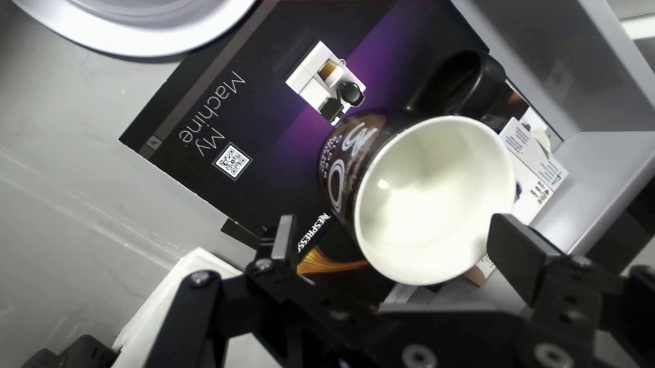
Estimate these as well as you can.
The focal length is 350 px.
Taking depth into account, the point at (347, 214) and the black mug at (430, 199) are 96mm apart.
The black mug at (430, 199) appears at a camera distance of 250mm.
The distance from the point at (529, 30) to the point at (94, 275) is 334mm.
